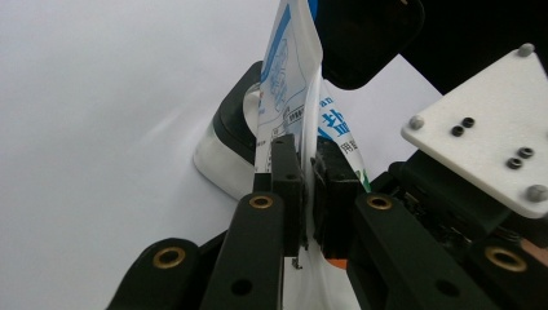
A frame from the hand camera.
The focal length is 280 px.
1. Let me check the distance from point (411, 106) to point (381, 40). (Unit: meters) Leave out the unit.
0.271
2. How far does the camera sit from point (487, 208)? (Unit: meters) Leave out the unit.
0.112
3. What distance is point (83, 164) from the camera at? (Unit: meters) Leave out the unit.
0.197
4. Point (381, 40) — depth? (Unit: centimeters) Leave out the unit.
18.3
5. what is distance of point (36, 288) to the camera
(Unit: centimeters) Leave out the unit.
16.2
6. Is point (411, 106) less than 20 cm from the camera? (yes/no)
No.
